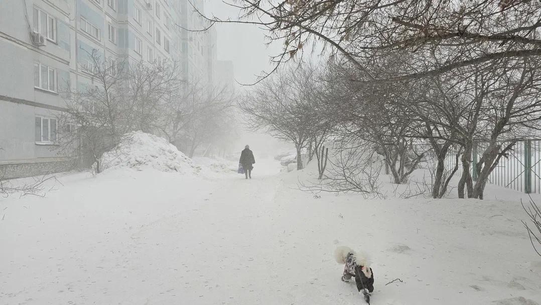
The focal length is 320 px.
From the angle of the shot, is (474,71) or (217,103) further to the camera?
(217,103)

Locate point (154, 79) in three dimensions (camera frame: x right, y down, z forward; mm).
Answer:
(-7253, -4543, 20141)

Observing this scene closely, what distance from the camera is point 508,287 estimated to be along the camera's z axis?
9.25 feet

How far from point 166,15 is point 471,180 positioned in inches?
1487

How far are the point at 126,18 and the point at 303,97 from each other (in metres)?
21.1

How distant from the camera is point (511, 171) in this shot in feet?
35.5

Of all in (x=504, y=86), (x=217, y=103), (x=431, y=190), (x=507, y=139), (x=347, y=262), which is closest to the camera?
(x=347, y=262)

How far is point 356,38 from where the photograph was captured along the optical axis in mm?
3881

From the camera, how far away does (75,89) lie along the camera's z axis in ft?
65.8

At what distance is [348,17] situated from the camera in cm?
338

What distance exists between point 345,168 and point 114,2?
25.8 meters

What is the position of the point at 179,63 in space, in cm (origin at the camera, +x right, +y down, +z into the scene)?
(-1189, -1160, 4212)

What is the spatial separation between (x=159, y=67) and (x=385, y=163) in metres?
14.9

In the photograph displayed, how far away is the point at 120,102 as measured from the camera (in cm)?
1797

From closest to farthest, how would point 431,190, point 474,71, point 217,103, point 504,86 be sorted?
1. point 474,71
2. point 504,86
3. point 431,190
4. point 217,103

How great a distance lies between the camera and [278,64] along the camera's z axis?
3621mm

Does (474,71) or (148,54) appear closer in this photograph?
(474,71)

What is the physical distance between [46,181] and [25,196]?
462 cm

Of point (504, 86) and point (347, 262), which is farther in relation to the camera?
point (504, 86)

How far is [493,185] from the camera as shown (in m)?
11.4

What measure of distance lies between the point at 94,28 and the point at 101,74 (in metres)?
10.6

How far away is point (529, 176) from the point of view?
9.54m

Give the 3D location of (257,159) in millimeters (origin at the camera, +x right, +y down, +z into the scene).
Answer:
(-2396, 1175, 58125)
